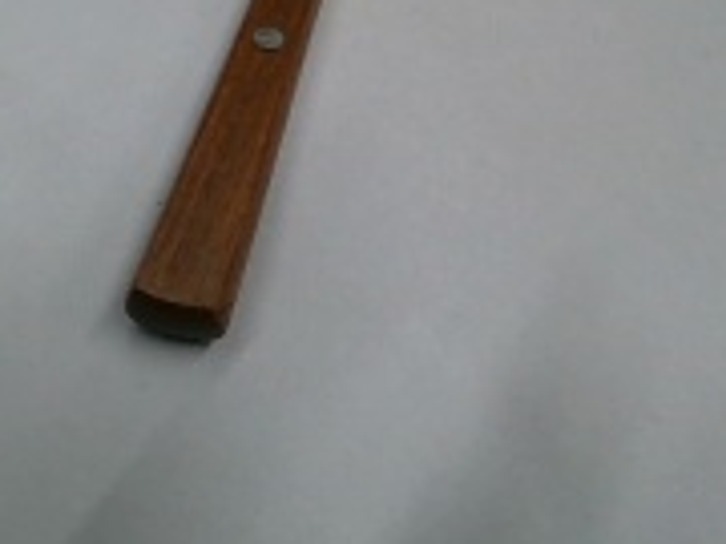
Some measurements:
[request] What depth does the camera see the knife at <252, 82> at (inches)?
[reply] 6.2 in
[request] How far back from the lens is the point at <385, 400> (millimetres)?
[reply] 136 mm
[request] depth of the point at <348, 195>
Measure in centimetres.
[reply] 15.7 cm
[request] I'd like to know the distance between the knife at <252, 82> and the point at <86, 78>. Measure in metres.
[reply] 0.034 m
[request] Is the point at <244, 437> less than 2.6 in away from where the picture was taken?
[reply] no
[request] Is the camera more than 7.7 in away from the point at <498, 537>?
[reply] no
